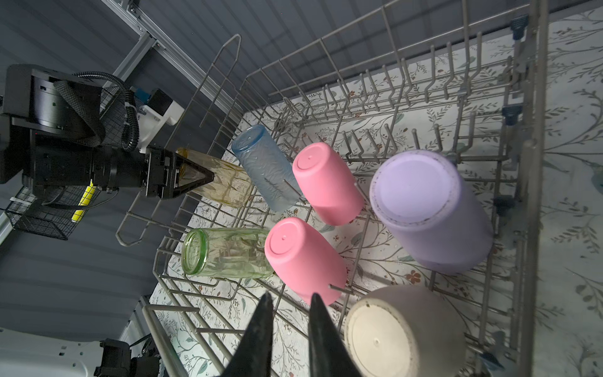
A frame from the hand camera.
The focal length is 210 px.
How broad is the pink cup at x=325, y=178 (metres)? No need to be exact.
~0.07 m
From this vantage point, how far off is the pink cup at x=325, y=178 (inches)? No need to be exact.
~11 in
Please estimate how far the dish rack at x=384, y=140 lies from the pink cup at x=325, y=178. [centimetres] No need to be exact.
~19 cm
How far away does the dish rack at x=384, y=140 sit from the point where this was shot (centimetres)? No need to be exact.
~40 cm
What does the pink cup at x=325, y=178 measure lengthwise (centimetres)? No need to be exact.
~12 cm
